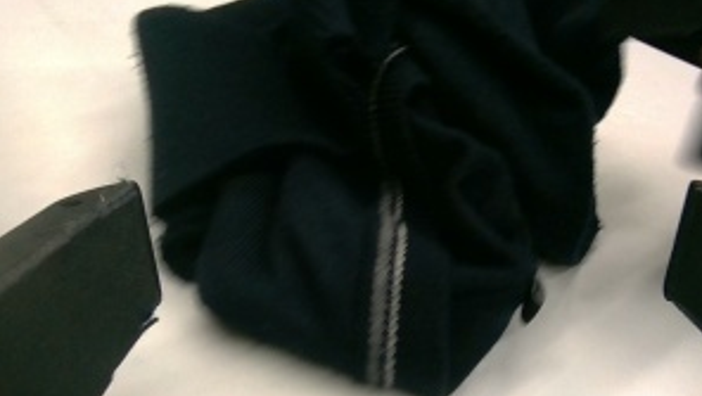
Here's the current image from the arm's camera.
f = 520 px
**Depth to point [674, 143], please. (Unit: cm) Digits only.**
34.3

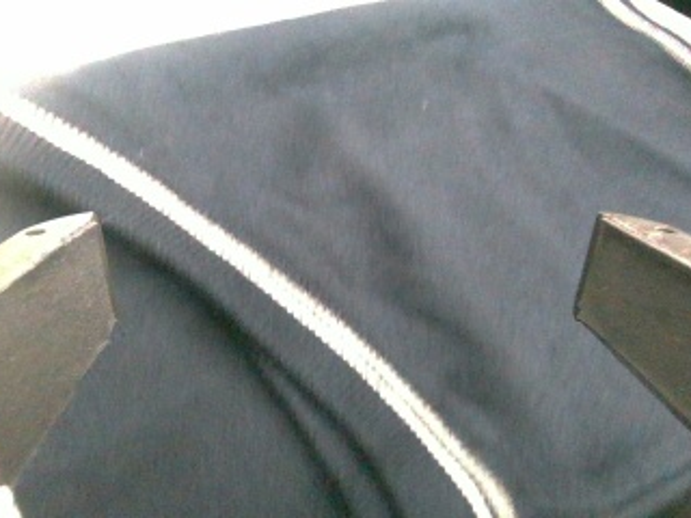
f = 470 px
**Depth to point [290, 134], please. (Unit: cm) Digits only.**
18.9

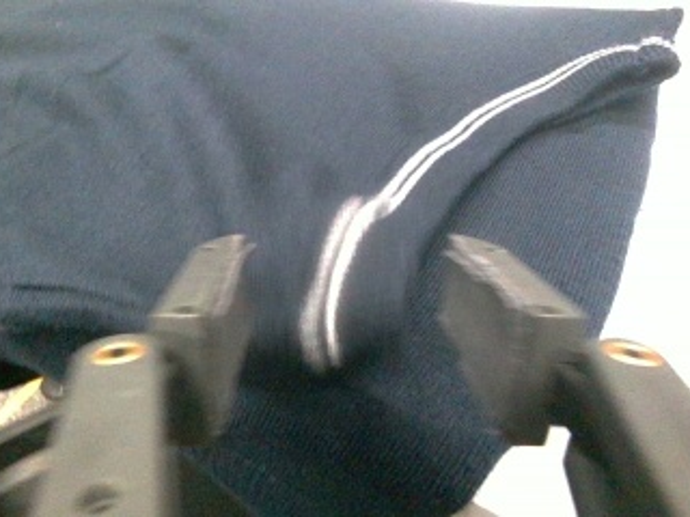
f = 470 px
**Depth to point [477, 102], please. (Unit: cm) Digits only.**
19.7

